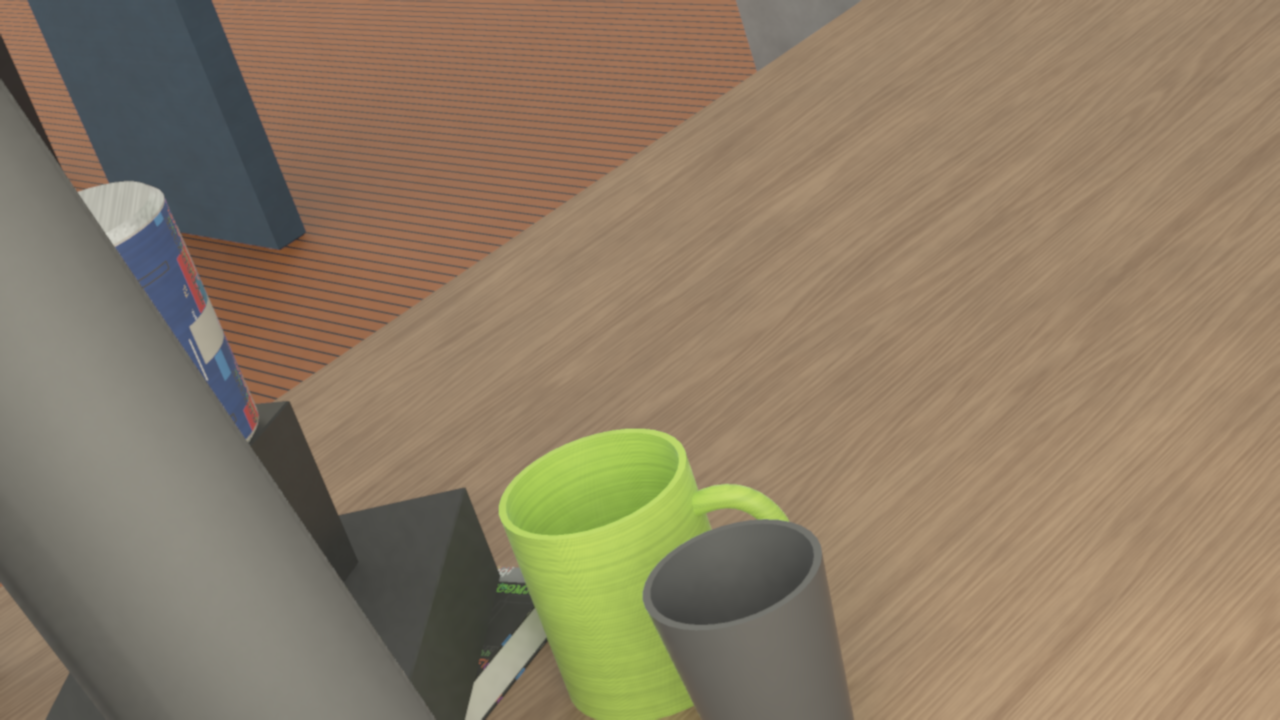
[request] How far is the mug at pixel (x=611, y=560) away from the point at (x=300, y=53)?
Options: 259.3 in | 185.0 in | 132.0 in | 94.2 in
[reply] 132.0 in
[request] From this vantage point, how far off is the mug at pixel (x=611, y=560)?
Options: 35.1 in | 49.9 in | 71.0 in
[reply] 35.1 in
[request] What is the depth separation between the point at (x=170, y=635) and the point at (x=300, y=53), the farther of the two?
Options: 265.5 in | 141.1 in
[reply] 141.1 in
